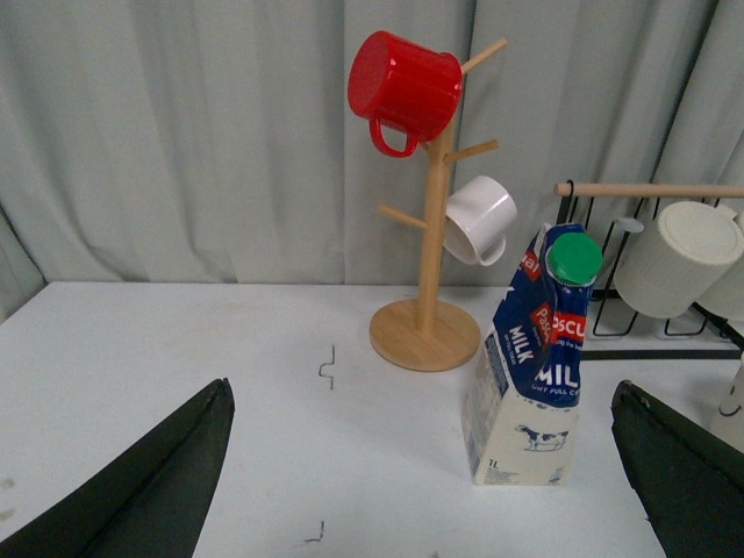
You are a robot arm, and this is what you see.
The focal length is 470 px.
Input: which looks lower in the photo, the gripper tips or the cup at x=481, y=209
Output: The gripper tips
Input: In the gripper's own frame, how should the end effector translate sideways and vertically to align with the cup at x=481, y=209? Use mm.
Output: 101 mm right, 95 mm down
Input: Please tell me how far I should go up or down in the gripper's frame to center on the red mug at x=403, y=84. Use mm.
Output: 27 mm up
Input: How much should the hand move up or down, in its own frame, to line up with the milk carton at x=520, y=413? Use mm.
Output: 161 mm down
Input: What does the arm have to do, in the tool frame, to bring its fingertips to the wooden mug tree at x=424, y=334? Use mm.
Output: 51 mm right, 236 mm down, 344 mm forward
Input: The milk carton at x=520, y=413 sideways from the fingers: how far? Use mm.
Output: 92 mm right
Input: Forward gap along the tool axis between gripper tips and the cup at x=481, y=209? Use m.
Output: Approximately 0.358 m
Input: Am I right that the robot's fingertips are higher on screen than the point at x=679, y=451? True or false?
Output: True
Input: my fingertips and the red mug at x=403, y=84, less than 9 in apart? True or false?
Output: False
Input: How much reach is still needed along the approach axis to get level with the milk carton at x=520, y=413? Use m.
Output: Approximately 0.150 m
